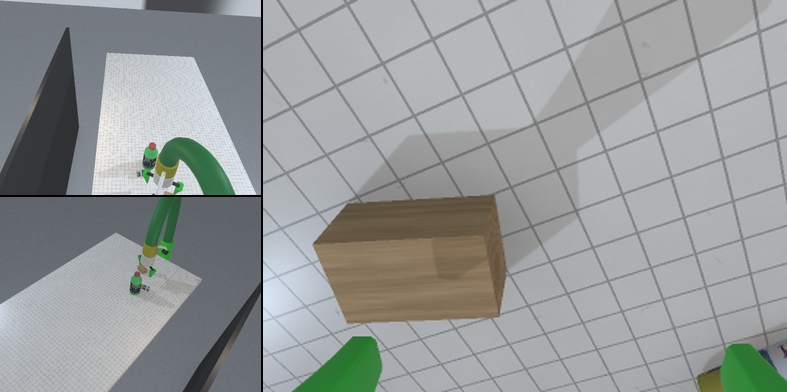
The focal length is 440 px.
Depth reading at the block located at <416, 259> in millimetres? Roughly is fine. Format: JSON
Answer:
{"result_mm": 140}
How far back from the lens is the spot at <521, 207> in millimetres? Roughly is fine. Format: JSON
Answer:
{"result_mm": 159}
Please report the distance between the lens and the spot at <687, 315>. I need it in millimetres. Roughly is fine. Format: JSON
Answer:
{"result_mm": 177}
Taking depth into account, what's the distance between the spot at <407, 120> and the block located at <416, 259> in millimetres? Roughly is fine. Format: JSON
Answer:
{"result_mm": 45}
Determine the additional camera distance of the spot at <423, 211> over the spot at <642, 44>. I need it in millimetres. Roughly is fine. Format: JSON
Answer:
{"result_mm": 22}
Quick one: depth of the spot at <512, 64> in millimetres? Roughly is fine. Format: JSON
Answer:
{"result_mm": 135}
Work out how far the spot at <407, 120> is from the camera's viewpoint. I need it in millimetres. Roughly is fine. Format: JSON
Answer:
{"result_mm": 147}
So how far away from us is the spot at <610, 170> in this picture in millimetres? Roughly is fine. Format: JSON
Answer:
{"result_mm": 149}
